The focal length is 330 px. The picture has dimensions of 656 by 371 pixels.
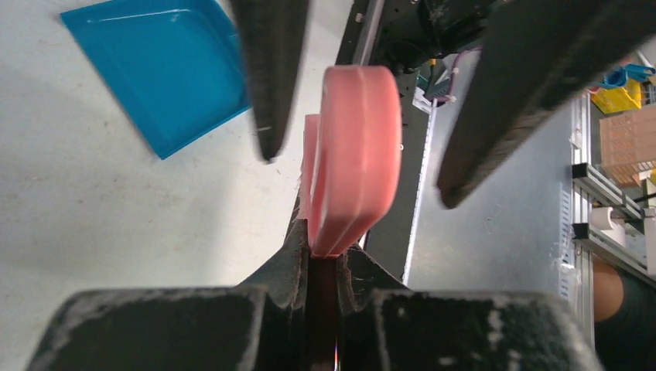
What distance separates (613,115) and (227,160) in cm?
304.0

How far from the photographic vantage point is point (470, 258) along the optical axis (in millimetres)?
441

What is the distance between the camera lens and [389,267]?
363 millimetres

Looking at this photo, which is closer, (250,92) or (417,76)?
(250,92)

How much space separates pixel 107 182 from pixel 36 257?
0.211 ft

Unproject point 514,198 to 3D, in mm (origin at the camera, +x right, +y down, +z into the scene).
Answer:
(294, 18, 525)

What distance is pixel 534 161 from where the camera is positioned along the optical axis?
0.576 metres

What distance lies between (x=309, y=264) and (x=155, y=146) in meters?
0.223

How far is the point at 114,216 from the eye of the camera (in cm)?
24.4

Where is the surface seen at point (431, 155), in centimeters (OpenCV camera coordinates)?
(13.2, -4.0, 43.2)

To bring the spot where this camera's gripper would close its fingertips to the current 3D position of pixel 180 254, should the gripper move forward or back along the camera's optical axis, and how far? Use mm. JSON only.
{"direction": "forward", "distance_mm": 113}

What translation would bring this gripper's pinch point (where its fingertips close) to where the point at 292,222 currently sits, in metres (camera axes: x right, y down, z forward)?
(-0.034, 0.016, 0.169)

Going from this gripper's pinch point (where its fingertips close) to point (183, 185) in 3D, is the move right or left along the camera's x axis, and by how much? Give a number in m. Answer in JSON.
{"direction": "left", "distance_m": 0.118}

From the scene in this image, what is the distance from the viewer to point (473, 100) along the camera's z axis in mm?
84

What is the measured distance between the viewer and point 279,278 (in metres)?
0.081

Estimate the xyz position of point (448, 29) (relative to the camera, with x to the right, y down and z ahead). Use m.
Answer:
(0.121, -0.160, 0.336)

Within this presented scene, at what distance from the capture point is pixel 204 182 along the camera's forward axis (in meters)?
0.282

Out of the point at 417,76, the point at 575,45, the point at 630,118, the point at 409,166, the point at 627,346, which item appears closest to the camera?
the point at 575,45

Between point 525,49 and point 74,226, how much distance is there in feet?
0.913

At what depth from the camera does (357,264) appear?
9.0cm

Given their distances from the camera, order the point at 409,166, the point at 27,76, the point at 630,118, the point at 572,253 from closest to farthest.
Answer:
1. the point at 27,76
2. the point at 409,166
3. the point at 572,253
4. the point at 630,118

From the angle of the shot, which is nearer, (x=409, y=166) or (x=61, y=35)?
(x=61, y=35)

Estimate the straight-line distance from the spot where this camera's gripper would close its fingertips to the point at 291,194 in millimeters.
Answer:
177

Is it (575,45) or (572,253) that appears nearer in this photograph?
(575,45)

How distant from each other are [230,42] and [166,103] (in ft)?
0.273

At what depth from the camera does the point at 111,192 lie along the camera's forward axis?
24.5 cm

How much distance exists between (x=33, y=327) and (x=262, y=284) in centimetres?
23.0
